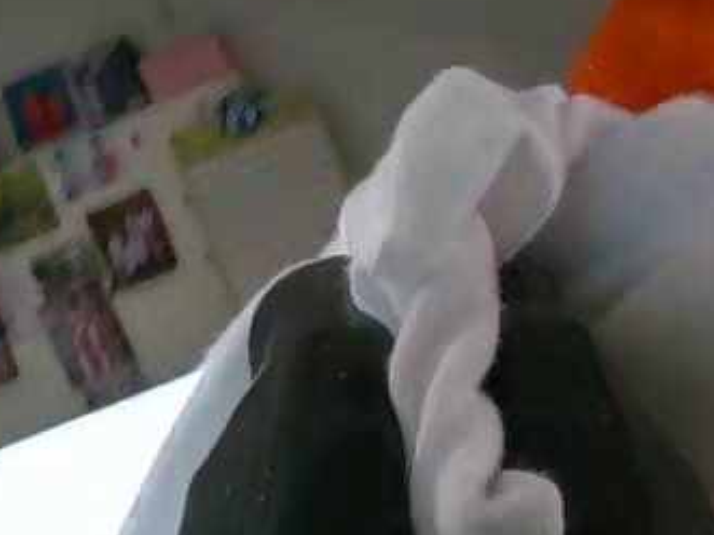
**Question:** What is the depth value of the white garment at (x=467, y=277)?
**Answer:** ~69 mm

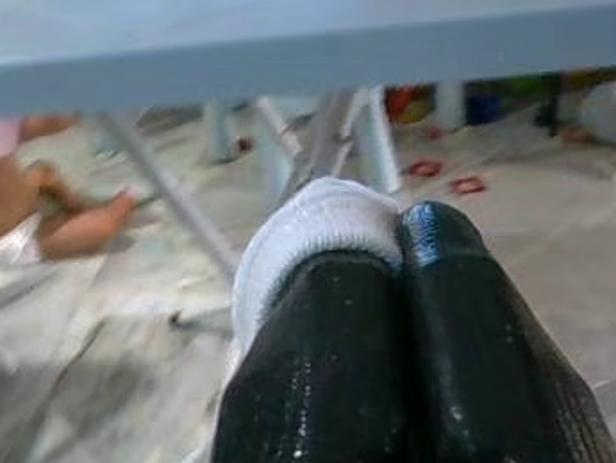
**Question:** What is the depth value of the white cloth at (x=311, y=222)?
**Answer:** ~86 mm

